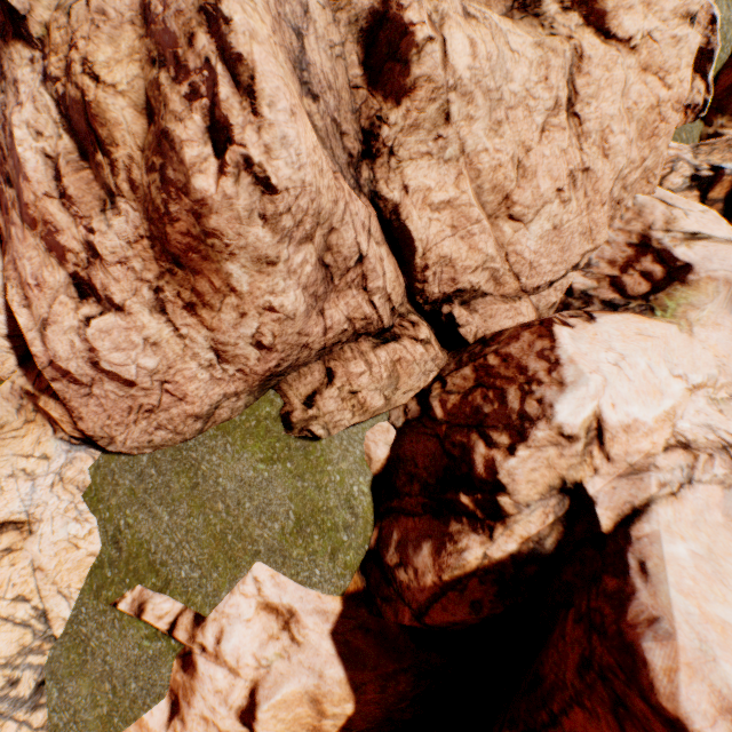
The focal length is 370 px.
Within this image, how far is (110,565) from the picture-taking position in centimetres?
657

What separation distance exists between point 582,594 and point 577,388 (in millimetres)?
2516

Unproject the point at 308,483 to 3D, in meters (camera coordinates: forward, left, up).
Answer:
(6.39, 1.01, -2.05)

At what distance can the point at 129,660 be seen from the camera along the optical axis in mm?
6320

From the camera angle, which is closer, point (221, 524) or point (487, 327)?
point (221, 524)

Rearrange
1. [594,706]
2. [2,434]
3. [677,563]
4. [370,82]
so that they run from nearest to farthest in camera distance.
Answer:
1. [594,706]
2. [677,563]
3. [370,82]
4. [2,434]

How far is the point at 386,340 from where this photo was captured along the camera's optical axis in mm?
6727

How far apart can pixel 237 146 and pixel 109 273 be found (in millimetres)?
2718

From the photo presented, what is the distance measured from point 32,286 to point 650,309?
1021cm

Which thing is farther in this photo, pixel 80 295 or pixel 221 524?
pixel 221 524

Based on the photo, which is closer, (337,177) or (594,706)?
(594,706)

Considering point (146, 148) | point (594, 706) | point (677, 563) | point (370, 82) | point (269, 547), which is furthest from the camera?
point (269, 547)

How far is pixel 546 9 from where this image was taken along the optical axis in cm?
587

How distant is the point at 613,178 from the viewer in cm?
677

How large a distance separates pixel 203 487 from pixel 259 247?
4319 mm

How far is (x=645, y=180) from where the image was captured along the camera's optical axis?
23.6ft

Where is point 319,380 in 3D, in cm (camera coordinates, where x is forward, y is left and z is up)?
(648, 82, -25)

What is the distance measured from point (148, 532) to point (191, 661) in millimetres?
2221

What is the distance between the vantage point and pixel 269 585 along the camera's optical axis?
6074 millimetres

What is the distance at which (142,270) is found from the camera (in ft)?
16.7

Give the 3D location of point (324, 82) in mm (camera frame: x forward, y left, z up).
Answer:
(4969, 567, 3843)

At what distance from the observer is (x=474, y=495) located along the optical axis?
521cm

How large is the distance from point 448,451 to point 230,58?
18.7 feet
